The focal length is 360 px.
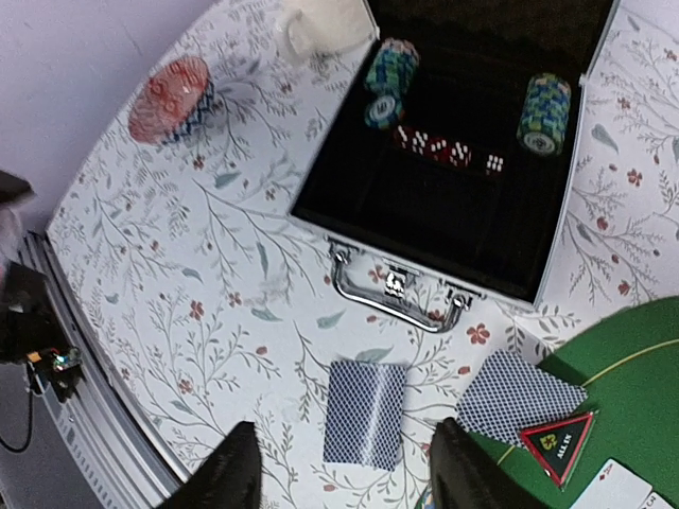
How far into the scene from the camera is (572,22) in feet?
0.642

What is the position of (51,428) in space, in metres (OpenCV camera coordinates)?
(-0.418, 0.254, 0.361)

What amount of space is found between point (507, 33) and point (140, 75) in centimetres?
56.1

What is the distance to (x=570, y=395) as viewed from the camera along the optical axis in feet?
0.691

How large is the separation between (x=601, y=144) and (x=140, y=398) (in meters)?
0.519

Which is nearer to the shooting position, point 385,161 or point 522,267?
point 522,267

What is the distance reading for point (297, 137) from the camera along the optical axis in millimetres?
342

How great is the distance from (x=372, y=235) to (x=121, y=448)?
0.369 meters

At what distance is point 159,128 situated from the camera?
0.374 meters

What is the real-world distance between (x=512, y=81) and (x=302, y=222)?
22.0cm

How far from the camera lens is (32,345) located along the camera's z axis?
0.345 m

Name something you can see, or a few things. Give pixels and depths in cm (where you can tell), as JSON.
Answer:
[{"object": "counter", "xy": [212, 265], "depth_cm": 33.6}, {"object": "green mat", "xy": [647, 392]}, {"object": "triangular marker", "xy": [559, 442], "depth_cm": 21.0}, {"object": "open case", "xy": [446, 212], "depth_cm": 27.3}]

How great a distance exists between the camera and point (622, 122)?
9.95 inches

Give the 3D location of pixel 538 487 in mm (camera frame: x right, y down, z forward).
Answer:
(151, 180, 209)

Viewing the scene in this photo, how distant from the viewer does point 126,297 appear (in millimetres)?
362

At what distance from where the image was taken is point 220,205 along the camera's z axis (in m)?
0.351

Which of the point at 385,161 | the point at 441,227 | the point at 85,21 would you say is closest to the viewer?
the point at 441,227

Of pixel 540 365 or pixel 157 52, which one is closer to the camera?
pixel 540 365
